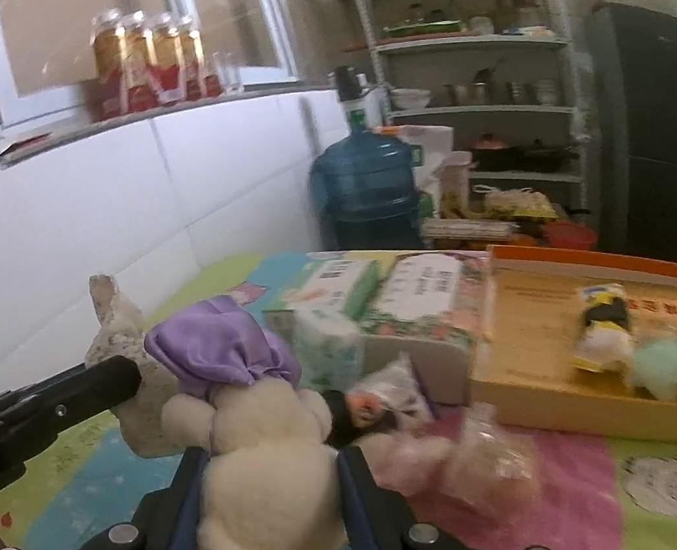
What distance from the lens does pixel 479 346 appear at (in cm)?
26.7

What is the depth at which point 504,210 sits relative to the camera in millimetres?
1393

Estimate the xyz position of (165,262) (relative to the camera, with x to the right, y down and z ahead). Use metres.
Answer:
(-0.257, -0.025, 0.566)

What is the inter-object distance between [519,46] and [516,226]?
4.604 feet

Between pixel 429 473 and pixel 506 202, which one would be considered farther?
pixel 506 202

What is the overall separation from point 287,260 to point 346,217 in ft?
1.90

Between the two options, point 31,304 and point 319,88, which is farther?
point 319,88

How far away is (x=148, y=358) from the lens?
157 mm

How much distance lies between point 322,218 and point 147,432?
102.5cm

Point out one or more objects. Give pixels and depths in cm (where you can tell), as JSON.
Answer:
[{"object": "purple bow", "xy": [214, 345], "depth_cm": 12.5}, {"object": "cream plush toy", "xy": [272, 483], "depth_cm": 9.3}, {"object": "blue water jug", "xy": [364, 187]}, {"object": "mat", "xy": [640, 515]}, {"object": "floral cloth", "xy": [122, 345], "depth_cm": 15.7}, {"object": "dark fridge", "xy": [666, 123]}]

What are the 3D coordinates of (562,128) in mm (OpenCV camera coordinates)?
(1269, -870, 1900)

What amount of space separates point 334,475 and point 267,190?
0.81 metres

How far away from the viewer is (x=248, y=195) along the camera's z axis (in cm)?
79.0

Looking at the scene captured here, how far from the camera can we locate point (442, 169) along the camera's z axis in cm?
141.8

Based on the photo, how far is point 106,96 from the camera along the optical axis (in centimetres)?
48.9

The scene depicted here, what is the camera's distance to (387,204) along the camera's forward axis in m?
1.08

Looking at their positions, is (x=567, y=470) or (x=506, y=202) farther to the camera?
(x=506, y=202)

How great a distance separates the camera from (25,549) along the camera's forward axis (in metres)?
0.17
